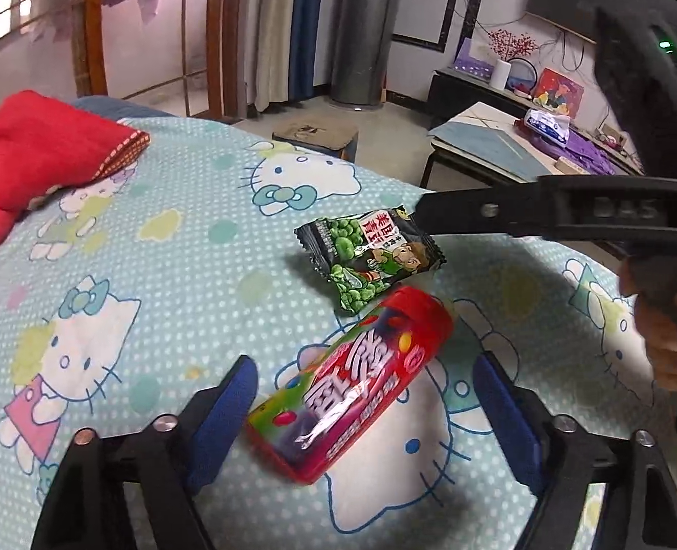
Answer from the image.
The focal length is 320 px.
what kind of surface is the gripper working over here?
A light blue polka-dot fabric printed with white cartoon cats, spread out like a bed cover.
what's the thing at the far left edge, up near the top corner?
a red cloth item
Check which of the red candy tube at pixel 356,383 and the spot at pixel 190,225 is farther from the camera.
The spot at pixel 190,225.
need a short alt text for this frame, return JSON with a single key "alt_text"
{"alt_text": "Robot gripper above a red candy tube and a small green and black snack packet in an indoor room"}
